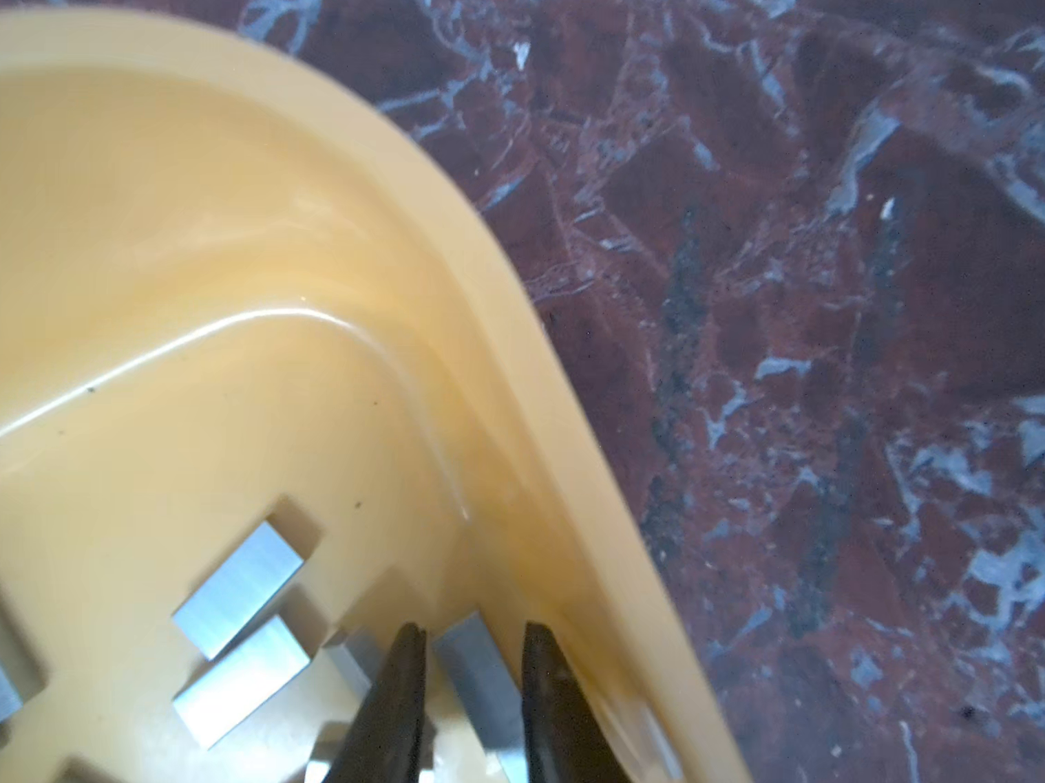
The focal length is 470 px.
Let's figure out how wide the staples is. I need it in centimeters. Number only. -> 1.3
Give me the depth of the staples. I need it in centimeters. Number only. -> 10.0
